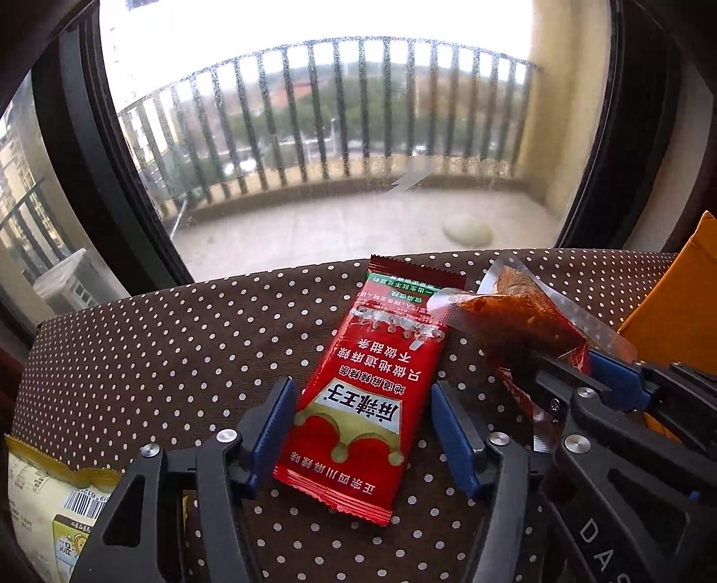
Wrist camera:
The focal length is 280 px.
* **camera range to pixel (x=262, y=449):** 7.0 cm
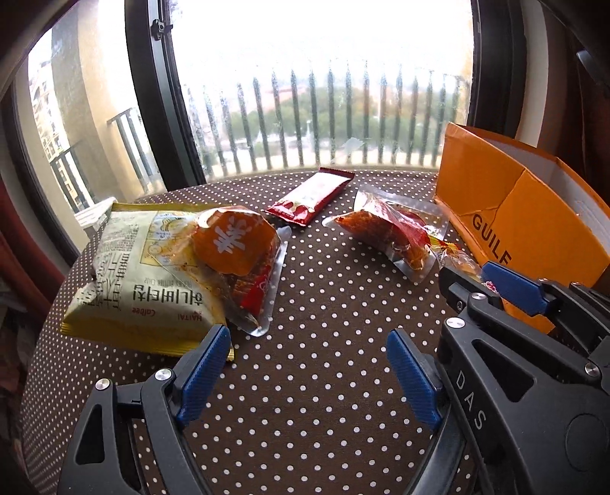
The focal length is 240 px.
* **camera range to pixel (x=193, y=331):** 15.2 cm
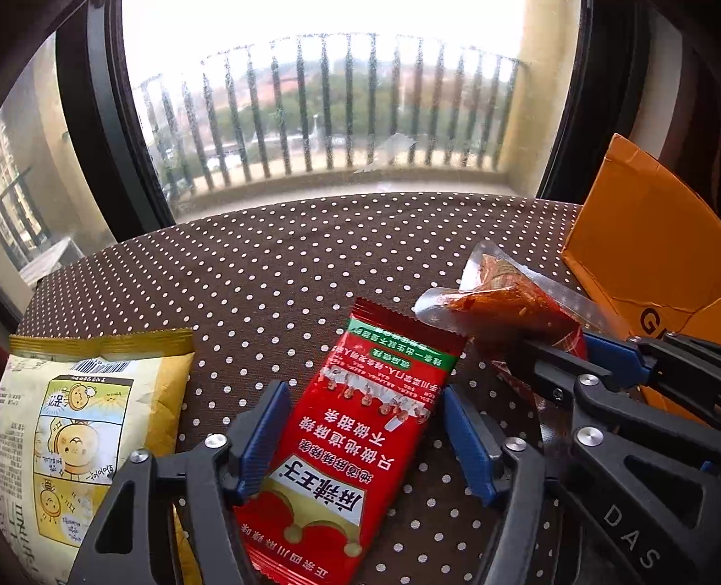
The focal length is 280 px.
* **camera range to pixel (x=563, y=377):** 8.3 cm
